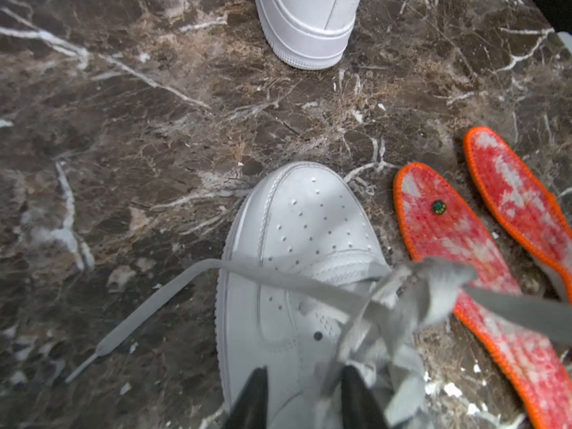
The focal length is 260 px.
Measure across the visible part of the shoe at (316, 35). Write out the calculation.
Physical span ≈ 7.5 cm
Edge pixels: (264, 35), (349, 35)
Apparent span = 349 - 264 = 85 px
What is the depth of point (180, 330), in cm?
16.4
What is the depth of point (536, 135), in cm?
30.9
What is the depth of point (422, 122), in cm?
26.8
